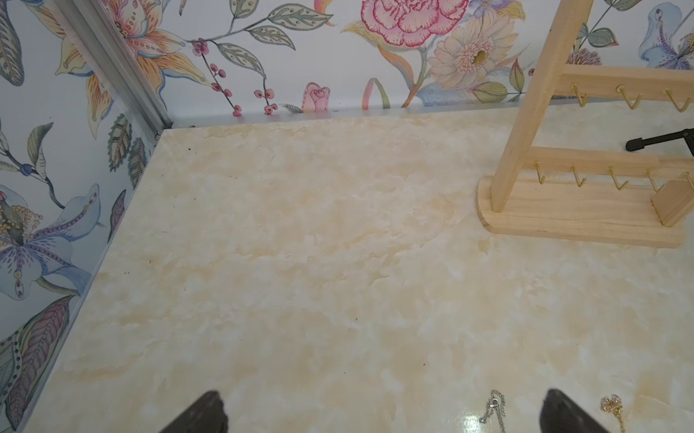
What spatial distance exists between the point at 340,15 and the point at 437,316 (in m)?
0.416

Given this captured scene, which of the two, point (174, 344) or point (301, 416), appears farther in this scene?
point (174, 344)

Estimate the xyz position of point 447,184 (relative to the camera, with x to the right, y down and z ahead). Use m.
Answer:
(0.143, -0.042, 0.446)

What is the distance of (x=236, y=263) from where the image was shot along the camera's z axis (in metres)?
0.408

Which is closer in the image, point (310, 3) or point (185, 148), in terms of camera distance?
point (310, 3)

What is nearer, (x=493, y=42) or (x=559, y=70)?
(x=559, y=70)

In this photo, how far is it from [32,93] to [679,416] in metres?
0.763

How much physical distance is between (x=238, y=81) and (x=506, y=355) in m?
0.546

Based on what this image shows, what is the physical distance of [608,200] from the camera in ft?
1.264

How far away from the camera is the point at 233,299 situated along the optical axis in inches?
14.96

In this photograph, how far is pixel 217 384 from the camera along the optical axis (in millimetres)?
328

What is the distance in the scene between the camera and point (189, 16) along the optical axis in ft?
1.643

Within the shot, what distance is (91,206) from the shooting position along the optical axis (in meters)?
0.495

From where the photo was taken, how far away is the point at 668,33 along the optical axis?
18.53 inches

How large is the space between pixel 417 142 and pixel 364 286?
246 millimetres

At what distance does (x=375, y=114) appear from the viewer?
21.98 inches

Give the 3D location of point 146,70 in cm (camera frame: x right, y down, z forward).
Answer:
(-31.6, -21.8, 56.9)

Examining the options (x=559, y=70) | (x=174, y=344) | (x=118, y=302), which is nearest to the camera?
(x=559, y=70)

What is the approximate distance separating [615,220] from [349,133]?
39.0 centimetres

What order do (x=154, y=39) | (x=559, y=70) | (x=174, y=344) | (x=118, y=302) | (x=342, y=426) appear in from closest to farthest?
(x=559, y=70)
(x=342, y=426)
(x=174, y=344)
(x=118, y=302)
(x=154, y=39)

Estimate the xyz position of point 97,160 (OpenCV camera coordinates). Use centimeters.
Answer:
(-35.2, -7.3, 51.2)

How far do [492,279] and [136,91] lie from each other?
0.596 metres

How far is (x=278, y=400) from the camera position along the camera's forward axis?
31.2 centimetres
